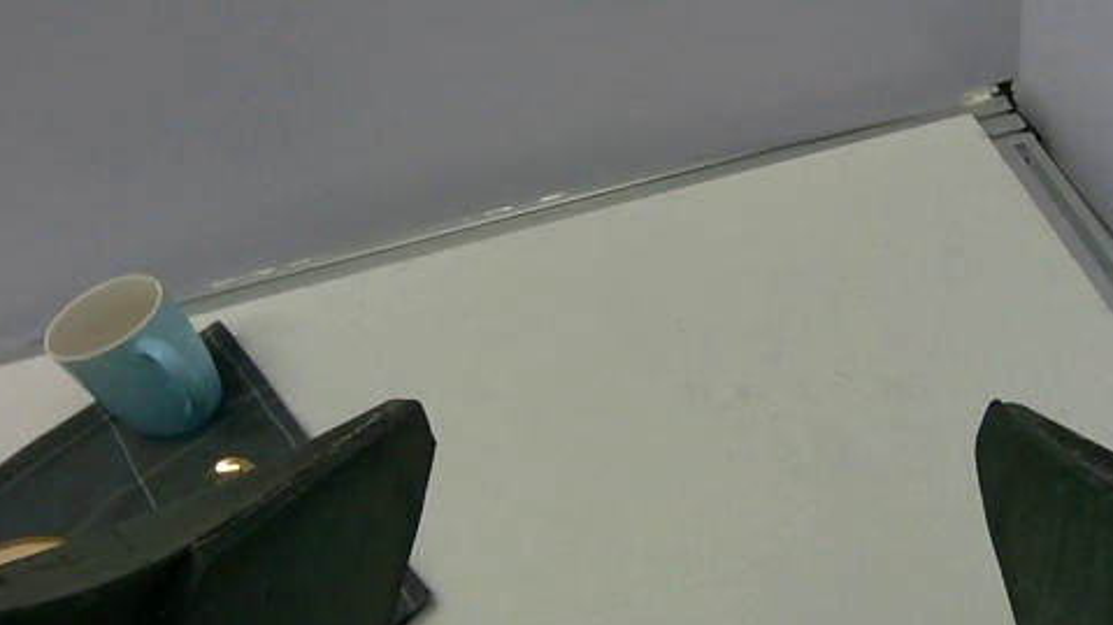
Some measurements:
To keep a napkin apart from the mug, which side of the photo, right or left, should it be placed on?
Right.
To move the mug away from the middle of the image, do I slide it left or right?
Left.
